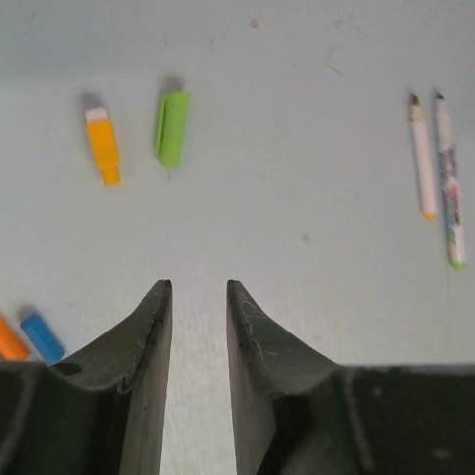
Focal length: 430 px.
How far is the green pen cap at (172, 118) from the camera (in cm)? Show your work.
Physical size ≈ 4.1 cm
Edges: (165, 166), (176, 92)
Size in pixels = √((176 − 165)² + (166 − 92)²) = 75 px
Distance from the camera = focal length × physical size ÷ size in pixels = 430 × 4.1 ÷ 75 = 23.5 cm
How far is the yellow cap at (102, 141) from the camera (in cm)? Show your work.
Physical size ≈ 4.1 cm
Edges: (95, 109), (112, 185)
Size in pixels = √((112 − 95)² + (185 − 109)²) = 78 px
Distance from the camera = focal length × physical size ÷ size in pixels = 430 × 4.1 ÷ 78 = 22.6 cm
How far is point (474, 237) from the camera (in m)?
0.328
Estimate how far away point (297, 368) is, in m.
0.075
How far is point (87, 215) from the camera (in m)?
0.242
